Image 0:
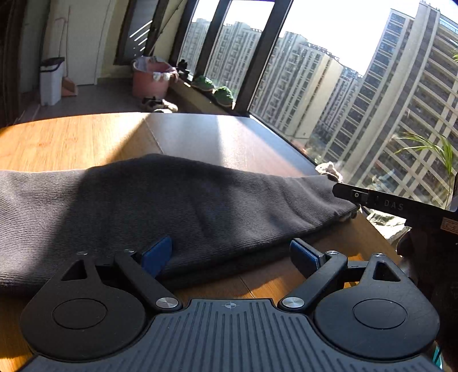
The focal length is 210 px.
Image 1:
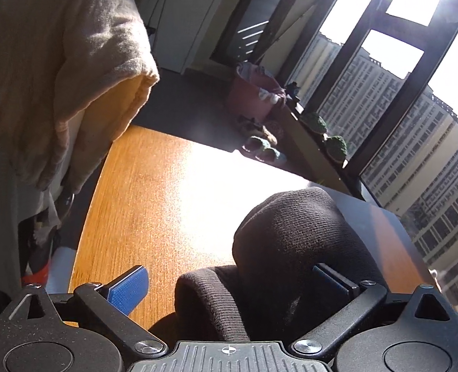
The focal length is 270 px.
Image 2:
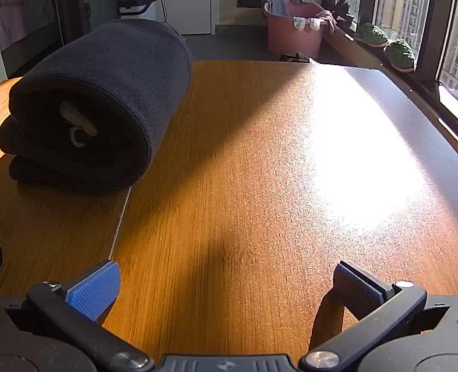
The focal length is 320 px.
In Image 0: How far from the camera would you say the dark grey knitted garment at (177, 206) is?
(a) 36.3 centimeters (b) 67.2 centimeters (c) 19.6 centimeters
c

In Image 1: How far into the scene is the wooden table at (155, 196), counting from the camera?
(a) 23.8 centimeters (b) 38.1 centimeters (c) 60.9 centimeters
a

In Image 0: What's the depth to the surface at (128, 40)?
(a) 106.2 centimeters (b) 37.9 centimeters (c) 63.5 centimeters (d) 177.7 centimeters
d

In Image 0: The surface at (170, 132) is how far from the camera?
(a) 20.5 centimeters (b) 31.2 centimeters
b

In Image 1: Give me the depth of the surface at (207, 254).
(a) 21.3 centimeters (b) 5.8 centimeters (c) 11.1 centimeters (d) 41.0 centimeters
a

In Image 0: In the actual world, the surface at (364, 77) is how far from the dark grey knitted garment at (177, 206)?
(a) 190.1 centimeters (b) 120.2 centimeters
b

